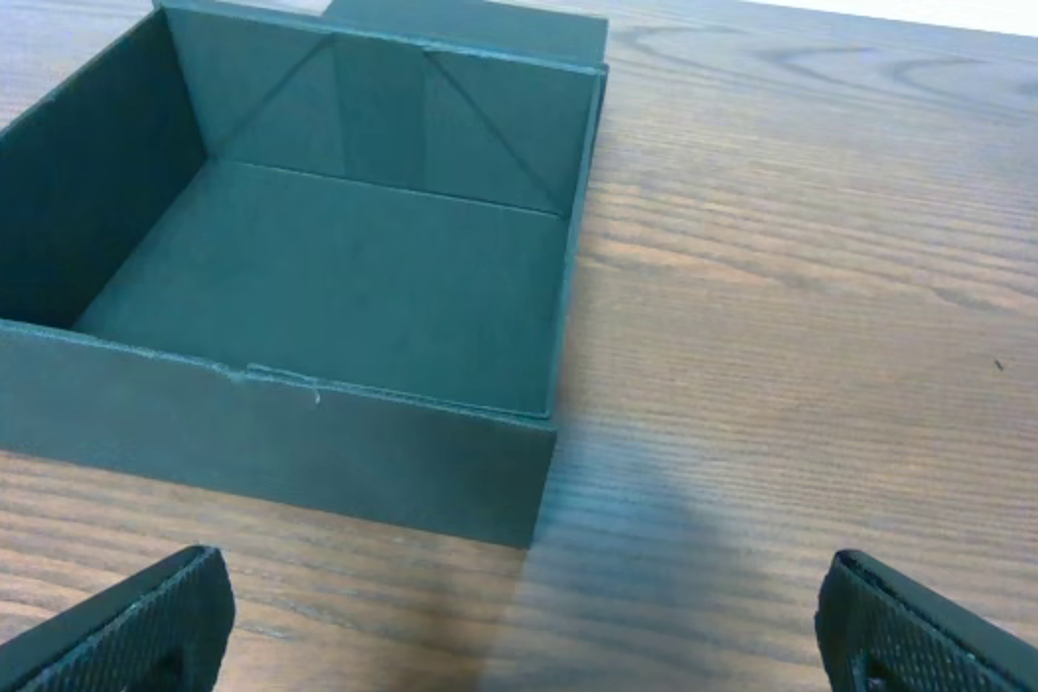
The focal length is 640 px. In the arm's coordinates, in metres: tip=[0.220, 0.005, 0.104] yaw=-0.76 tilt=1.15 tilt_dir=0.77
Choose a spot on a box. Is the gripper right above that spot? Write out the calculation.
Box: at (227, 278)
Going straight down, the gripper lands: below the image
Error right in the image: about -0.118 m
Error up in the image: about 0.169 m
Image right, in the arm's axes = (cos(yaw), sin(yaw)) = (cos(-0.76), sin(-0.76)) = (0.725, -0.689)
Image up, in the arm's axes = (-sin(yaw), cos(yaw)) = (0.689, 0.725)
Move = error right * image right + error up * image up = -0.118 * (0.725, -0.689) + 0.169 * (0.689, 0.725) = (0.031, 0.204) m
Target = tip + move = (0.220, 0.005) + (0.031, 0.204) = (0.251, 0.209) m
Length of the move = sqrt(0.031^2 + 0.204^2) = 0.206 m
Lined up (within 0.02 m)? 0.206 >= 0.02, so no
